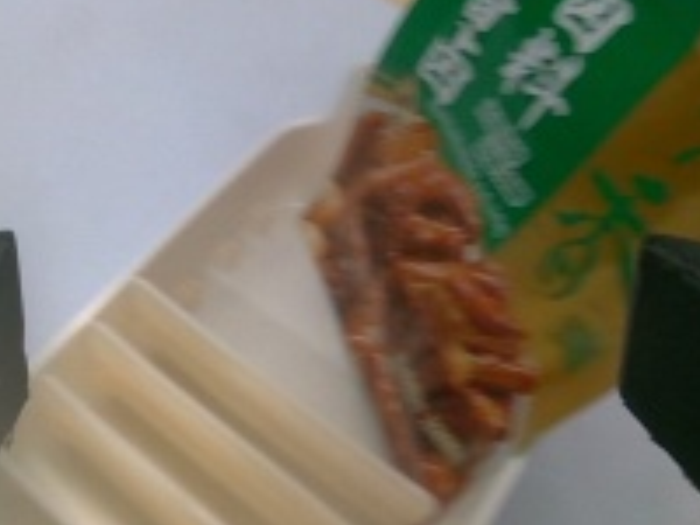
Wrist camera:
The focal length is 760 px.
Operator: Along the viewing direction, how far away is point (250, 253) in metres?
Robot: 0.343 metres
Operator: Point to the packet, then give the depth in metres. It may not be in the frame, in which case answer "NOT_FOUND".
Robot: (635, 68), 0.206 metres
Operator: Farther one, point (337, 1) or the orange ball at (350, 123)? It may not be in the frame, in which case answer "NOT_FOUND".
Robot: NOT_FOUND
